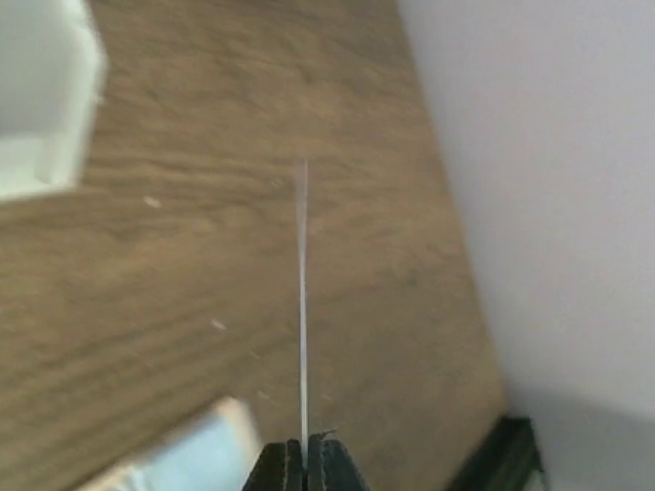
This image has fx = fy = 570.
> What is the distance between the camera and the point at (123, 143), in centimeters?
32.8 cm
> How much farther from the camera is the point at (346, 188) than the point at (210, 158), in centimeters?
13.3 cm
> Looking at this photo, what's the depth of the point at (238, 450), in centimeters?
33.7 cm
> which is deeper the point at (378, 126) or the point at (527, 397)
the point at (527, 397)
